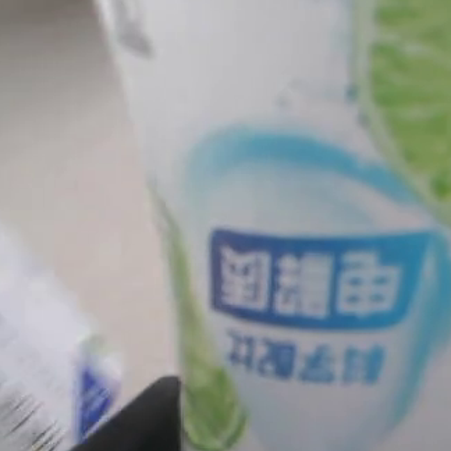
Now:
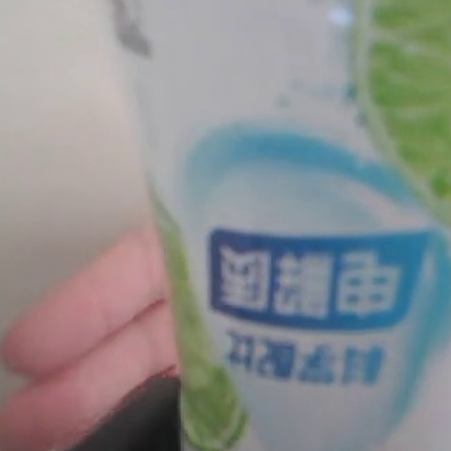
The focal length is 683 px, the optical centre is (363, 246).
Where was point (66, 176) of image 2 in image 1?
out of view
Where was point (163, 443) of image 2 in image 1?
on the gripper
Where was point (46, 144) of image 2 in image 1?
out of view
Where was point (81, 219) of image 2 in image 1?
out of view
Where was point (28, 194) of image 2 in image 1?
out of view
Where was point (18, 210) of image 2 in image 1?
out of view
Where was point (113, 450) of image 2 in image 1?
on the gripper
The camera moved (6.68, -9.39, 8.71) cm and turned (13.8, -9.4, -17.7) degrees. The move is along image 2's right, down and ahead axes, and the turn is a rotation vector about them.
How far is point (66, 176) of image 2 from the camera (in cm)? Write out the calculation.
Match in image 1: out of view, so can't triangulate
Depth ≈ 25.2 cm
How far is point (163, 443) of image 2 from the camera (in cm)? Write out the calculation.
Match in image 1: it moves with the camera, so can't triangulate
Depth ≈ 9.8 cm
